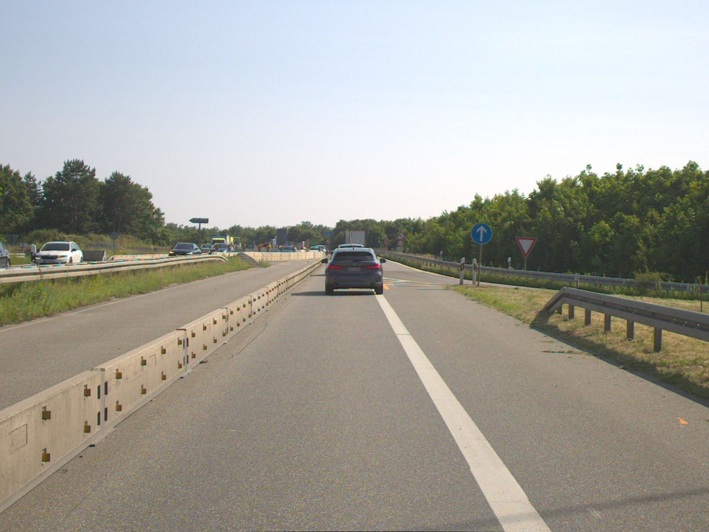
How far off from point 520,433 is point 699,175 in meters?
64.7

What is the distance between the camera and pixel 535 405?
1457 centimetres

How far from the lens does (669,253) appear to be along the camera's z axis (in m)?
68.7

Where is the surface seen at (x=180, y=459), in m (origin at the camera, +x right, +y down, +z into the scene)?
(-1.22, 1.34, 10.64)

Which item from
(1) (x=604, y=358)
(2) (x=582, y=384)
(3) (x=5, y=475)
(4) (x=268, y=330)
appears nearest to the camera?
(3) (x=5, y=475)

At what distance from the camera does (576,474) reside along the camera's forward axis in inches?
398

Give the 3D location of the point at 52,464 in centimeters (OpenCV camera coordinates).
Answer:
(-180, 118, 907)

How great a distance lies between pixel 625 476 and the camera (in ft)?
33.2

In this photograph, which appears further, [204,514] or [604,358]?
[604,358]

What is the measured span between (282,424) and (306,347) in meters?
9.27

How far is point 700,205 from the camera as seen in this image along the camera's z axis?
68.9m

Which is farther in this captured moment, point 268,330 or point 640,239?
point 640,239

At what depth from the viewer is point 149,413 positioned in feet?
44.5

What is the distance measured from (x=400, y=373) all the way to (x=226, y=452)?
7.21 metres

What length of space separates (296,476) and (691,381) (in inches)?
311

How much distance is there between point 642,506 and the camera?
8.90 meters

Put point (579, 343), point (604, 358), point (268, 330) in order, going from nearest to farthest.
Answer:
point (604, 358)
point (579, 343)
point (268, 330)

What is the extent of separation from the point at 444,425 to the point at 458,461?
219cm

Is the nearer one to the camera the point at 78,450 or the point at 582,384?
the point at 78,450

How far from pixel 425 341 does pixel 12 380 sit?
8.56 meters

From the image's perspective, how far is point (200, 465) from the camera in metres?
10.3

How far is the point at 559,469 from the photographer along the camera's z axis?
1042cm

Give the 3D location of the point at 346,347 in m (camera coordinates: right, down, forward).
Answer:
(-0.11, 1.18, 22.13)
